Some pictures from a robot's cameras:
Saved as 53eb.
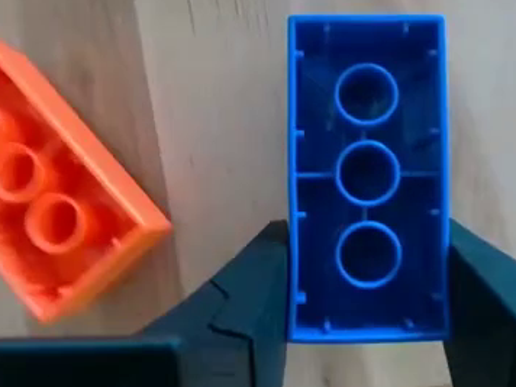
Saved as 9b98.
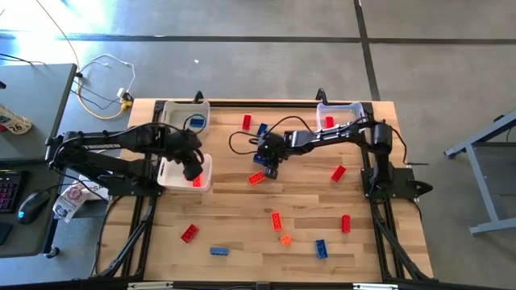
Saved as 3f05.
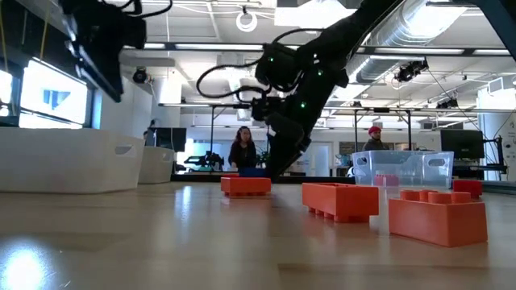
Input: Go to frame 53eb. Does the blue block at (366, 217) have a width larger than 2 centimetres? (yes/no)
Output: yes
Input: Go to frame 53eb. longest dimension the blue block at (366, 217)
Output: My estimate is 6.3 centimetres.
